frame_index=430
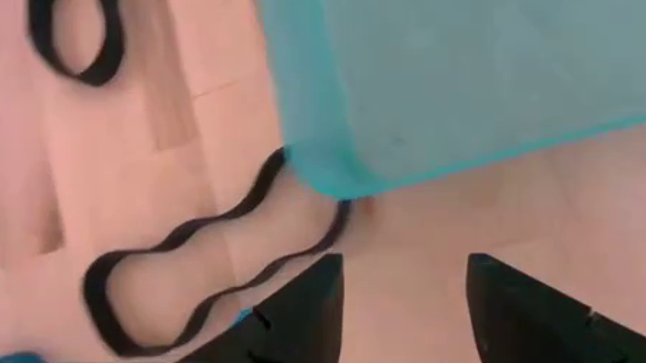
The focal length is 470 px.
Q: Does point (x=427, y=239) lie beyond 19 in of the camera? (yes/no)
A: no
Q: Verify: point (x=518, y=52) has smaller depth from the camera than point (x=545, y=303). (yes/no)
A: no
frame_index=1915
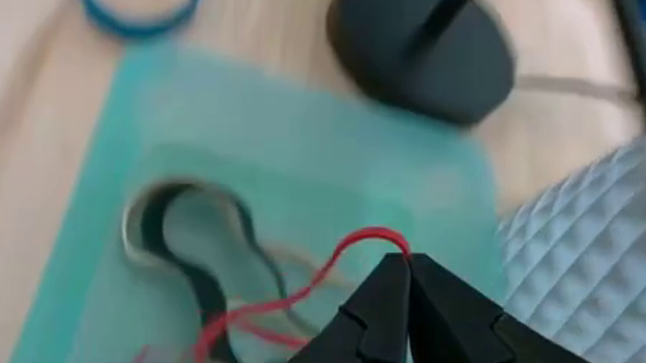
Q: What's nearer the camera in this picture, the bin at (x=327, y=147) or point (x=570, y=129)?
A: bin at (x=327, y=147)
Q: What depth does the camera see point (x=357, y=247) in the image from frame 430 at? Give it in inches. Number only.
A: 8.1
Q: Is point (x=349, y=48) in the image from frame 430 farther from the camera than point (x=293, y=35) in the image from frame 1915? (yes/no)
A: no
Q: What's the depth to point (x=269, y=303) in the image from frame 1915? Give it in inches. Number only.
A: 9.3
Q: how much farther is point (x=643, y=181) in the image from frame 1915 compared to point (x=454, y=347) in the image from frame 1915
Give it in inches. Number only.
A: 5.0
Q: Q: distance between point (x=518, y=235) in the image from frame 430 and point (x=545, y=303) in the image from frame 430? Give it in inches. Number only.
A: 4.6
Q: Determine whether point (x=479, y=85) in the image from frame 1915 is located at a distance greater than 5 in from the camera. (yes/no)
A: yes
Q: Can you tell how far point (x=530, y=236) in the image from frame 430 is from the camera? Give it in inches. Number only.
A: 7.2
